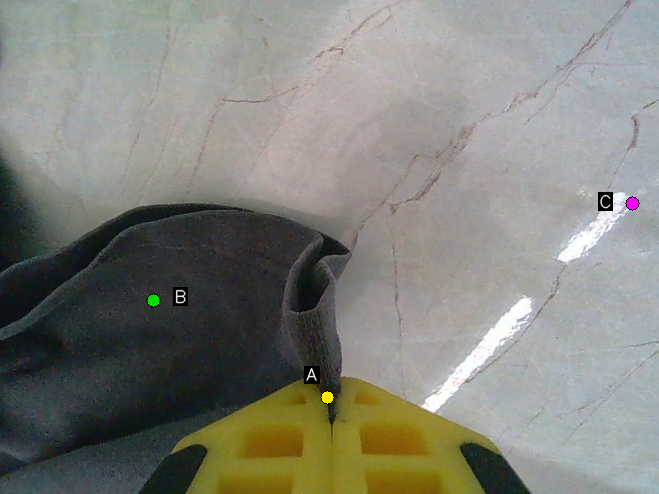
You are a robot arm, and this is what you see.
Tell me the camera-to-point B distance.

6.2 inches

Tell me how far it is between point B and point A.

4.1 inches

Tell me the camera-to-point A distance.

3.1 inches

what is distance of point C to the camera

4.9 inches

